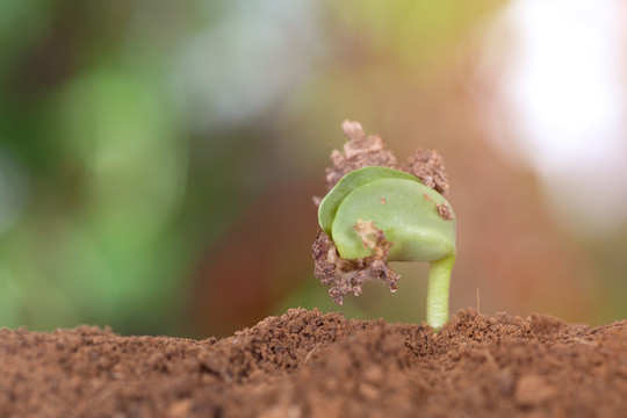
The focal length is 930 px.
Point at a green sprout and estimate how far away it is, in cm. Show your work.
Position in the image: (397, 224)
Edge pixels: (339, 181), (449, 272)
Span in the image = √((449 - 339)² + (272 - 181)²) = 143 px
Real span ≈ 1.7 cm
Distance = focal length · real span / span in the image = 930 · 1.7 / 143 = 11.1 cm
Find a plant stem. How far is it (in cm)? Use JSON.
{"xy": [439, 292], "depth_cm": 12.2}
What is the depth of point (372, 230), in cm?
11.0
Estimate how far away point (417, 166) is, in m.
0.12
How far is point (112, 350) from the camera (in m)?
0.10
